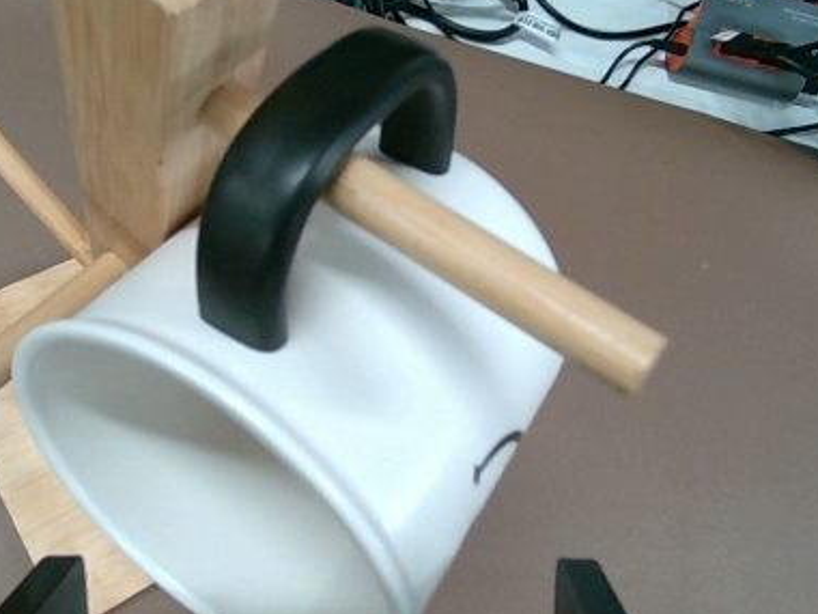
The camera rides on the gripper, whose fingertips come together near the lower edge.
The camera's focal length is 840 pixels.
Operator: left/right + up/down from the gripper's centerline to the cup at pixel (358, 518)
Answer in a sentence.
Robot: You'd go 0 inches right and 1 inch up.
